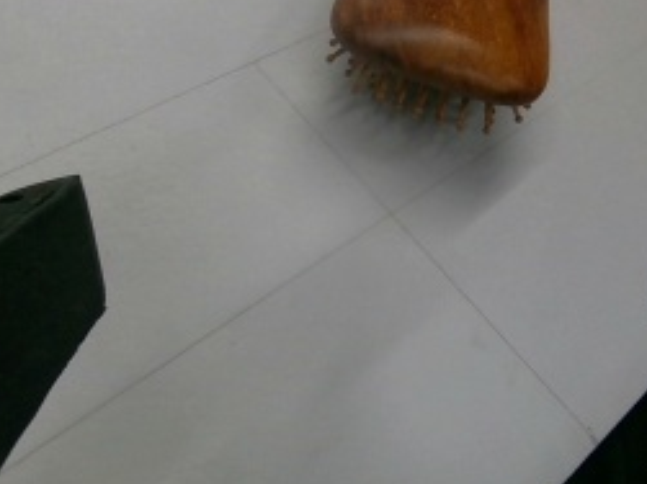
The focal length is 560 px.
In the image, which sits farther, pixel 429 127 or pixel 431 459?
pixel 429 127

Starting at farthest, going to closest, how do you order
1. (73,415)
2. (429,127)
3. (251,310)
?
(429,127)
(251,310)
(73,415)

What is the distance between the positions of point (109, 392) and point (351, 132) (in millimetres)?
135

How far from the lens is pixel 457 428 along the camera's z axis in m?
0.182

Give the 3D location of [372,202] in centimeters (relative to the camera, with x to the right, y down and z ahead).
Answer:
(1.9, -1.6, 21.9)

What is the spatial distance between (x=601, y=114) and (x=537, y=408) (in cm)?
14.7

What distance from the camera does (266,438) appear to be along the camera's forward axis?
0.173 m

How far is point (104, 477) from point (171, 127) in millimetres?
130

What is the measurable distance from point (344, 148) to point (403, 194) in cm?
3.1

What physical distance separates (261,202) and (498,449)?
0.120 m

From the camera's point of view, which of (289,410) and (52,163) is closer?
(289,410)

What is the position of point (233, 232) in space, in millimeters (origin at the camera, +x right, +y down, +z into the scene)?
(-33, -3, 205)

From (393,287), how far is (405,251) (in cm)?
1.6

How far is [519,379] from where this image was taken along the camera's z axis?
0.192 m

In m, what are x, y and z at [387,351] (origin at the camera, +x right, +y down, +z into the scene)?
(0.022, 0.038, 0.191)

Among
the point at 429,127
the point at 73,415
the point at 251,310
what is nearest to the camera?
the point at 73,415

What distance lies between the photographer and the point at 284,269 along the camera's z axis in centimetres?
20.1

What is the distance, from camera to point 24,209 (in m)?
0.075

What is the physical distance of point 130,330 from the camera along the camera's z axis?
18.4 centimetres

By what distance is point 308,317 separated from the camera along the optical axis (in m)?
0.193

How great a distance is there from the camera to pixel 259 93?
0.781 feet

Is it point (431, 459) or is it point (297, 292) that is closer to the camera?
point (431, 459)

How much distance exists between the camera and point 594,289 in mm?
213
